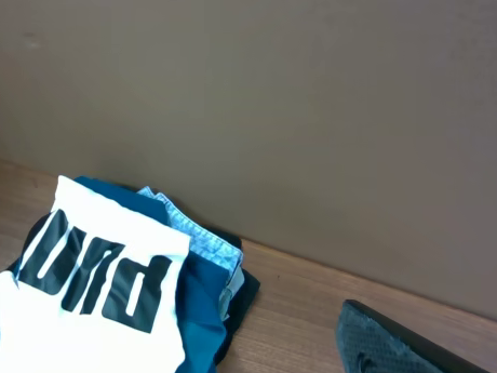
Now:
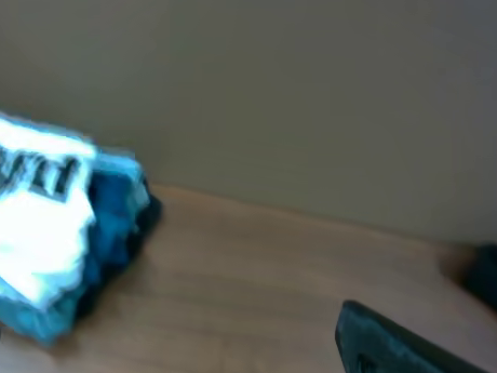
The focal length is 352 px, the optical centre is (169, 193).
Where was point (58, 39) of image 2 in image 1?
[152, 87]
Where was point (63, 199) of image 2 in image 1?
[148, 327]
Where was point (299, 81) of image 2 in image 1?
[490, 168]
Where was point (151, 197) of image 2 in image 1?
[247, 274]
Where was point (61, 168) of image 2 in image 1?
[145, 271]
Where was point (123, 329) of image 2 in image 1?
out of view
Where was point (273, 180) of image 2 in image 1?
[406, 262]
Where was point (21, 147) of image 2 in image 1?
[100, 235]
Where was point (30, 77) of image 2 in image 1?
[115, 123]
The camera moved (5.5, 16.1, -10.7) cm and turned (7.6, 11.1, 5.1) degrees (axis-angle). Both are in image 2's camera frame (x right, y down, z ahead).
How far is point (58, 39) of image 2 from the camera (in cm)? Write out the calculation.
Same point in image 1: (152, 87)
Lens distortion: small
With the camera's turn undone = (152, 87) rotated by (-7.6, -11.1, -5.1) degrees = (76, 139)
Parallax in y = 139 - 39 = 100 px
Pixels from centre = 139 - 193 = -54 px
Depth = (focal length * move down - pixels from centre * move ahead) / parallax = (352 * 16.1 - (-54) * (-10.7)) / 100 = (5667.2 - 577.8) / 100 = 5089.4 / 100 = 50.9 cm
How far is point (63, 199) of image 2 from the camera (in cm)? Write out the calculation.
Same point in image 1: (148, 327)
Lens distortion: small
With the camera's turn undone = (148, 327) rotated by (-7.6, -11.1, -5.1) degrees = (90, 393)
Parallax in y = 393 - 199 = 194 px
Pixels from centre = 393 - 193 = 200 px
Depth = (focal length * move down - pixels from centre * move ahead) / parallax = (352 * 16.1 - 200 * (-10.7)) / 194 = (5667.2 - (-2140)) / 194 = 7807.2 / 194 = 40.2 cm
